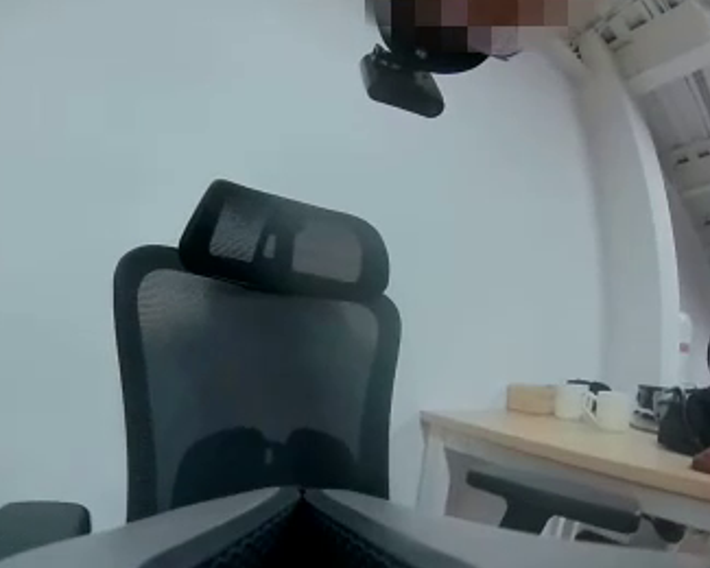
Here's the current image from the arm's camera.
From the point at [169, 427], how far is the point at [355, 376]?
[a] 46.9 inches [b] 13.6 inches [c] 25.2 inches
b

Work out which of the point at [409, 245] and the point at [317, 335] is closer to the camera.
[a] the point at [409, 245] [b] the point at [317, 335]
b

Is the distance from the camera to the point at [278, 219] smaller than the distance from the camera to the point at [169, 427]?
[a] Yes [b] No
b

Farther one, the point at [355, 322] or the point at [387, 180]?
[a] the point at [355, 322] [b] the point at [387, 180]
b

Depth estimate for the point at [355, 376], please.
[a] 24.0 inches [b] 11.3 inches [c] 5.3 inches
a

